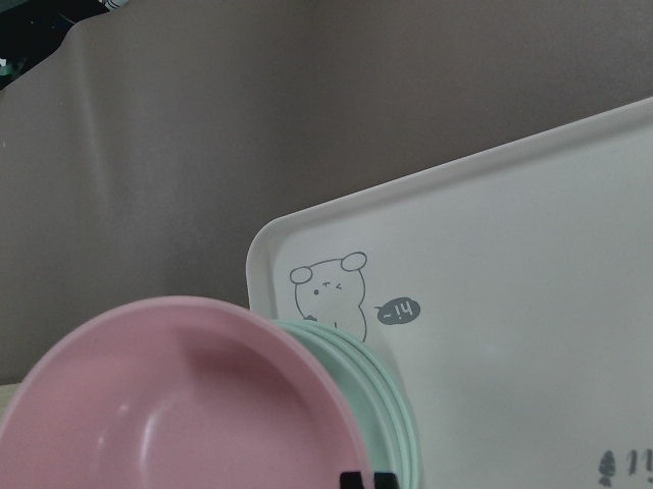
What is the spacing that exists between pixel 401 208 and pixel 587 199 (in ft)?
0.344

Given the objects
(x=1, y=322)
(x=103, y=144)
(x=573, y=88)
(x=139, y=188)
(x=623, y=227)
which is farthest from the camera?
(x=1, y=322)

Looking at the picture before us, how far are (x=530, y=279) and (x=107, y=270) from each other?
35.3 centimetres

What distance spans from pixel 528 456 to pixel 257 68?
0.328 metres

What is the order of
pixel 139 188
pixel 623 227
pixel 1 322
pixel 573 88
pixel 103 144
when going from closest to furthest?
pixel 623 227
pixel 573 88
pixel 139 188
pixel 103 144
pixel 1 322

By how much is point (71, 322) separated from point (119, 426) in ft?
0.942

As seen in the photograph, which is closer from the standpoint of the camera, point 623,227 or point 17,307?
point 623,227

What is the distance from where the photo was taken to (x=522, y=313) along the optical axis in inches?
10.27

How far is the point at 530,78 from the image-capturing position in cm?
28.0

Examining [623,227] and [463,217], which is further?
[463,217]

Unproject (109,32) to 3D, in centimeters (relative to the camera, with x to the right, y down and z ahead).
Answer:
(-22.1, -21.4, 47.7)

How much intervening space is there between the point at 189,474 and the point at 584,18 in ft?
1.027

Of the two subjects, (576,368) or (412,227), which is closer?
(576,368)

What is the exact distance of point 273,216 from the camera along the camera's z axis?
0.351 meters

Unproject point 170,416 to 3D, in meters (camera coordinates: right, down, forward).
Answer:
(-0.066, 0.073, 0.200)

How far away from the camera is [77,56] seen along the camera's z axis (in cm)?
49.7

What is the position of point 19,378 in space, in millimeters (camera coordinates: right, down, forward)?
(-305, 134, 465)

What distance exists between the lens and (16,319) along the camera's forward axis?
481 mm

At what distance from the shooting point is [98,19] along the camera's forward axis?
48.7cm

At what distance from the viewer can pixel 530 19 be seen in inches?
11.21

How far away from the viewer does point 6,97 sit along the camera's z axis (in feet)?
1.823

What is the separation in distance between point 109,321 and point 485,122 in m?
0.234

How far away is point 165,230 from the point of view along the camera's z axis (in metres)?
0.402
